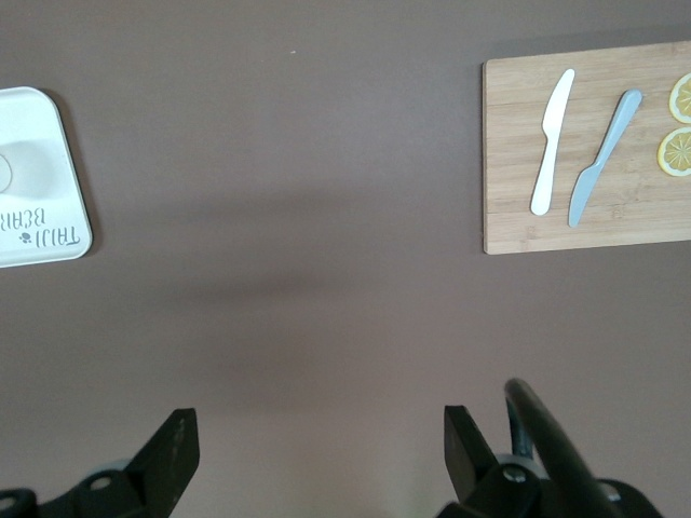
(1) Please tell me the depth of pixel <262, 381> as seen from the camera.
Solution: Roughly 0.613 m.
(2) Please tell me the depth of pixel <353, 418> as seen from the camera.
Solution: Roughly 0.625 m.
(3) Please tell me the depth of pixel <431, 250> as seen from the camera.
Solution: Roughly 0.561 m.
(4) Please tell me the depth of pixel <192, 171> as seen from the camera.
Solution: Roughly 0.542 m.
(5) Please tell me the depth of pixel <507, 140> as seen from the camera.
Solution: Roughly 0.514 m.
(6) Please tell me the depth of pixel <89, 411> as seen from the camera.
Solution: Roughly 0.631 m.
